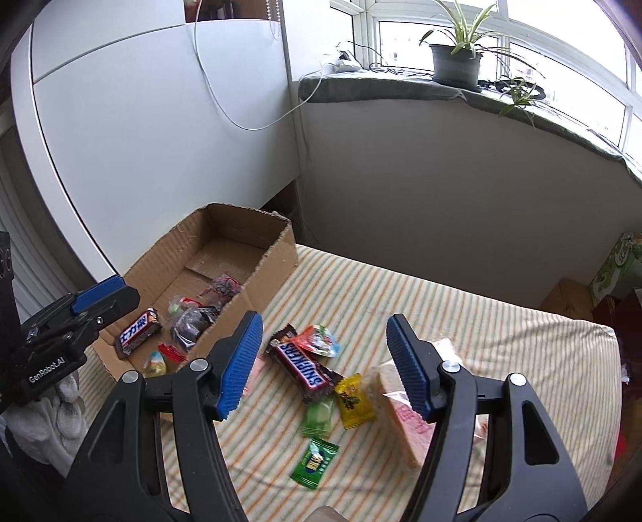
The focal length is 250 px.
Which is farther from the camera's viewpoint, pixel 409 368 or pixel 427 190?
pixel 427 190

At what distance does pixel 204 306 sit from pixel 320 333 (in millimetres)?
135

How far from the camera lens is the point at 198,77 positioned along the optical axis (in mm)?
349

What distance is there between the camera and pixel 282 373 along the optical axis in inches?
8.52

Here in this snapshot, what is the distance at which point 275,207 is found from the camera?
2.746 feet

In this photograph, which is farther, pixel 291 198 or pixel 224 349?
pixel 291 198

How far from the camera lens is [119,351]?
20.4cm

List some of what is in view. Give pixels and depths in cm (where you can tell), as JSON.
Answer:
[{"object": "red packet", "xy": [321, 341], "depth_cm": 22.1}, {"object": "wrapped cake slice", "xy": [405, 418], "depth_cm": 14.9}, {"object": "yellow sachet", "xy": [353, 399], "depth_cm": 18.6}, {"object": "green jelly cup", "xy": [154, 363], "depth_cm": 19.0}, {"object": "white cabinet", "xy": [140, 120], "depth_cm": 28.8}, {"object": "green carton", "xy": [618, 268]}]

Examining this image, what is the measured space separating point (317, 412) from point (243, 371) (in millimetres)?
138

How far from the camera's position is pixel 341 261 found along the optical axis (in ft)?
1.045

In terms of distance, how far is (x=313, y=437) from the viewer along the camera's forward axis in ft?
0.556

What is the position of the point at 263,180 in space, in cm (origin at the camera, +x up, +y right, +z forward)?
(20.0, -16.1, 64.5)

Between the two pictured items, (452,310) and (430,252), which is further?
(430,252)

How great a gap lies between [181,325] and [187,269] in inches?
5.05

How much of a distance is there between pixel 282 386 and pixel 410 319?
0.147 metres

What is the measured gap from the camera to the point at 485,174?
490mm

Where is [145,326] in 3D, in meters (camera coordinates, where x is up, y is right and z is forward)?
(-0.085, -0.206, 0.226)

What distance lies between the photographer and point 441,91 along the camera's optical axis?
42.2 centimetres
